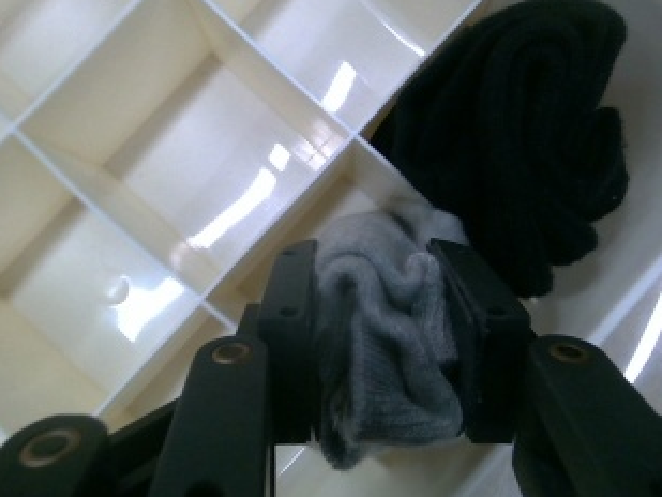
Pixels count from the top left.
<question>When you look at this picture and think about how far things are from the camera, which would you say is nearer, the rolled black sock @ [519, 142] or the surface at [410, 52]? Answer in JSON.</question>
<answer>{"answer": "rolled black sock @ [519, 142]"}</answer>
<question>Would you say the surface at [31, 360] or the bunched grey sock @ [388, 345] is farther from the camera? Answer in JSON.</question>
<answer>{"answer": "surface at [31, 360]"}</answer>
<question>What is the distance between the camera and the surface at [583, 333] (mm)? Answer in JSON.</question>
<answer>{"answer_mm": 93}</answer>
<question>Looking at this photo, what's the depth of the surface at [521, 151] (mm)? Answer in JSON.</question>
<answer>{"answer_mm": 99}</answer>
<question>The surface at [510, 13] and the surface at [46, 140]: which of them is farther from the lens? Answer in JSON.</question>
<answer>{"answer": "surface at [46, 140]"}</answer>
